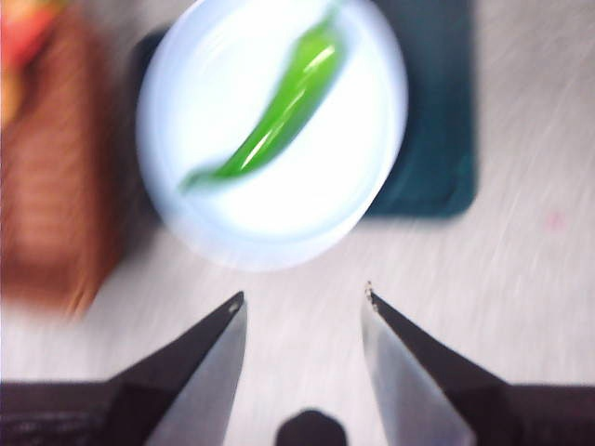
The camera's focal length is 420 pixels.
From the wrist camera's point of view, how high or low is the long glossy green pepper at 317,60 relative to the gripper's aim (metres)? No need to be exact. Tell me briefly.

Around 0.07 meters up, I think.

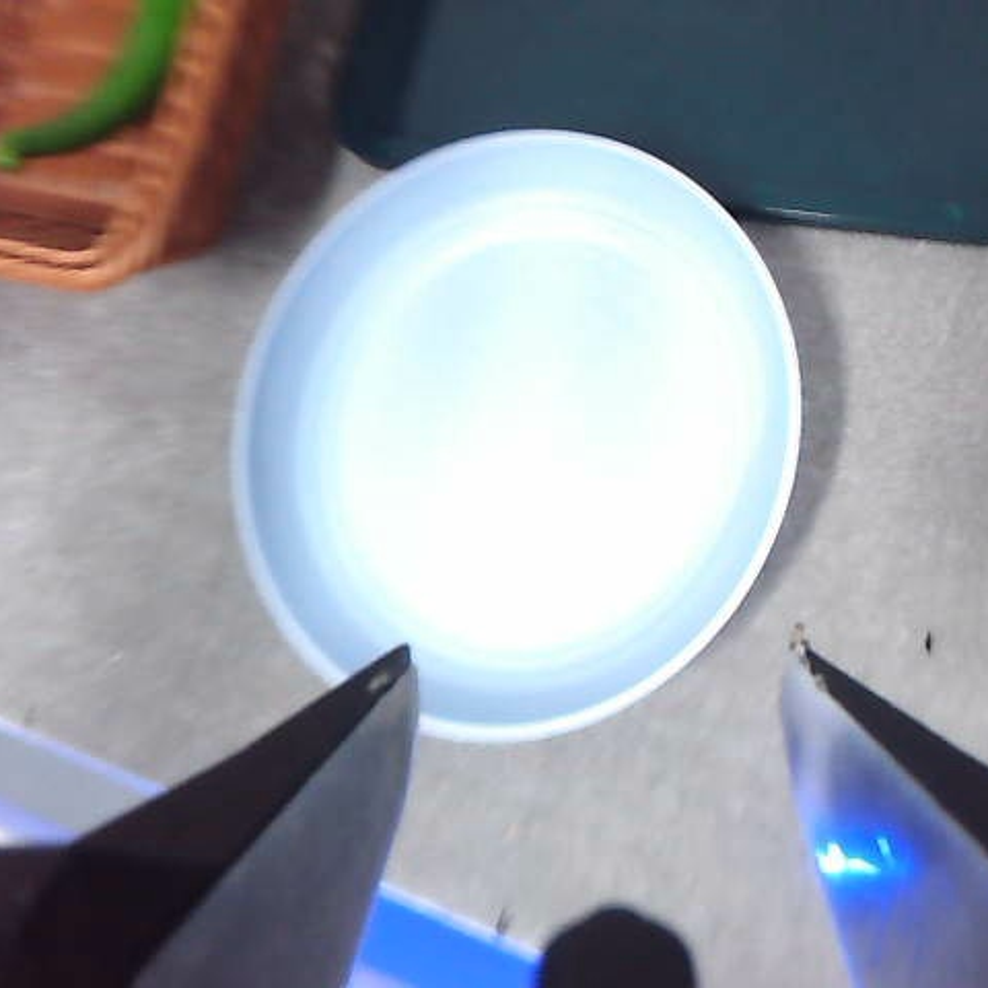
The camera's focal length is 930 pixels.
From the wrist camera's point of view, how high or low is the wicker basket at 1,227 relative to the gripper's aim (metres)? No need to be exact. Tell me briefly.

Around 0.04 meters up, I think.

